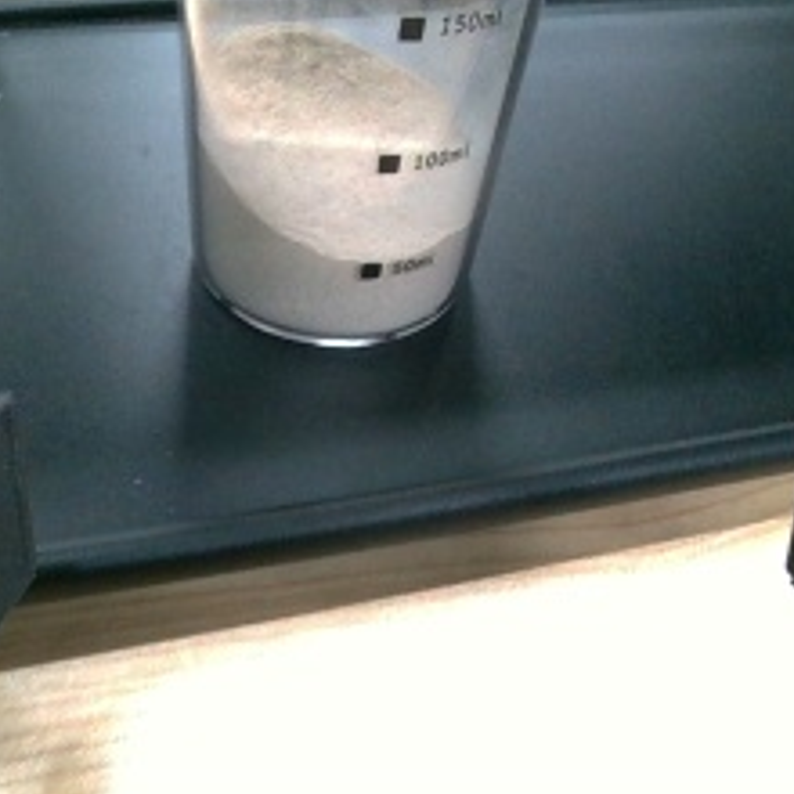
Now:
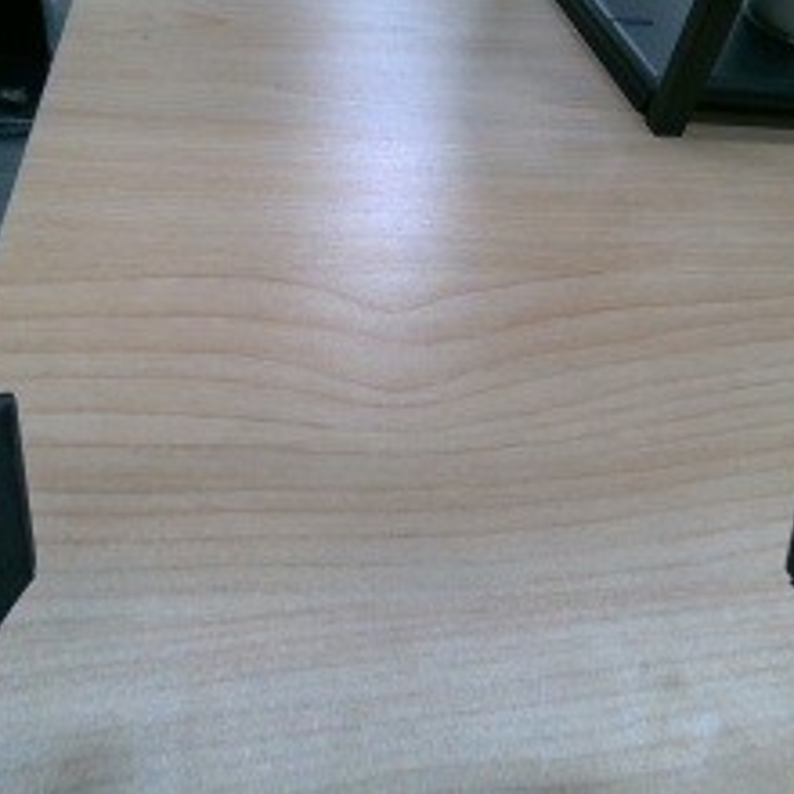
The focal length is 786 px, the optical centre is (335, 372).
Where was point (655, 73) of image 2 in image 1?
out of view
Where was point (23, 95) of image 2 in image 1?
out of view
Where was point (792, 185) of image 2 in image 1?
out of view
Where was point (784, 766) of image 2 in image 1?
out of view
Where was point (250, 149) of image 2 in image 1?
out of view
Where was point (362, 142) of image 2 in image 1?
out of view
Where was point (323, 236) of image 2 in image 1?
out of view
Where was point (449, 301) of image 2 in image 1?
out of view
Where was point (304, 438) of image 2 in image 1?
out of view
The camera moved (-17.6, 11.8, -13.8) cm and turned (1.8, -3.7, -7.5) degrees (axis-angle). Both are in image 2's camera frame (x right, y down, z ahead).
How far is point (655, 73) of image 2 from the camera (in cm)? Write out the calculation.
Same point in image 1: out of view, so can't triangulate
Depth by eye: about 26.1 cm
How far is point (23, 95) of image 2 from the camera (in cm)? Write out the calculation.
Same point in image 1: out of view, so can't triangulate
Depth by eye: about 139.3 cm
